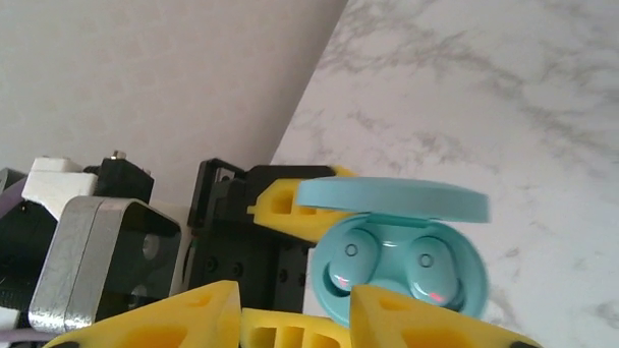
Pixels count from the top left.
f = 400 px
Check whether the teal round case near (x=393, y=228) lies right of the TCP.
yes

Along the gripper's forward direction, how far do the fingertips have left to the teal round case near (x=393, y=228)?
Along the gripper's pointing direction, the teal round case near (x=393, y=228) lies ahead of the fingertips by 4.4 centimetres.

